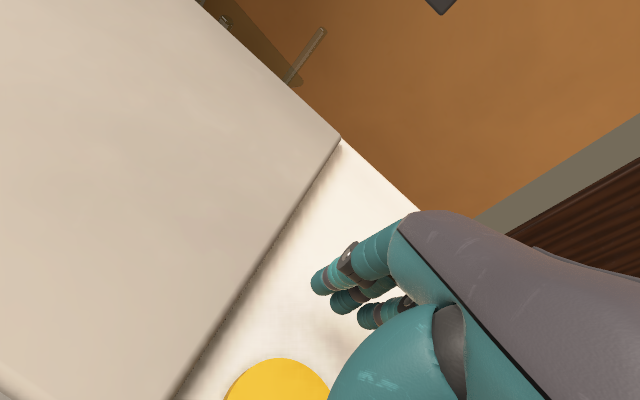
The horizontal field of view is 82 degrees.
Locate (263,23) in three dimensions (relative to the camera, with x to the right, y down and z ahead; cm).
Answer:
(-21.2, -66.3, 139.6)

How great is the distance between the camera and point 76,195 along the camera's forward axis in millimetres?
166

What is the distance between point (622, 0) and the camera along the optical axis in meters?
1.064

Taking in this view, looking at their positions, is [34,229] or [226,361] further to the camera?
[226,361]

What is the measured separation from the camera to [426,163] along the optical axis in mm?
1491

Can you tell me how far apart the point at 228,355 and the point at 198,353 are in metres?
0.022

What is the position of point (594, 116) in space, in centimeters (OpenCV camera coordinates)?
(91.0, -27.7, 123.3)

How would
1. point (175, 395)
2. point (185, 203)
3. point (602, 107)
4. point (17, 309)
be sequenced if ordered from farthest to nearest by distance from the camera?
point (602, 107)
point (185, 203)
point (175, 395)
point (17, 309)

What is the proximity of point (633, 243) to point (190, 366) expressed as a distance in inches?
67.88

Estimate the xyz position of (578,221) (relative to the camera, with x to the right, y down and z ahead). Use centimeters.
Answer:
(96.9, 8.1, 139.5)

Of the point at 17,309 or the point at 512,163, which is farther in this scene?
the point at 512,163

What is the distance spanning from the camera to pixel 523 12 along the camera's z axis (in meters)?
1.146

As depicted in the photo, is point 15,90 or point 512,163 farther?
point 512,163

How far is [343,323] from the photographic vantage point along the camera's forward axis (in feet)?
0.776

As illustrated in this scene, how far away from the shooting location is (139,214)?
18.0 centimetres

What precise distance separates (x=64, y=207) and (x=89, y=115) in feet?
0.197

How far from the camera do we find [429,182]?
1530 millimetres

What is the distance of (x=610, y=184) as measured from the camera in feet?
4.247

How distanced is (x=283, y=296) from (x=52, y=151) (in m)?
0.138

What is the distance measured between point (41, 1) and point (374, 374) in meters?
0.274

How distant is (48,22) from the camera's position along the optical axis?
0.214 meters

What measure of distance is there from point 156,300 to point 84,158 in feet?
0.257

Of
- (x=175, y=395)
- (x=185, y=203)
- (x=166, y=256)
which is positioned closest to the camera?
(x=175, y=395)
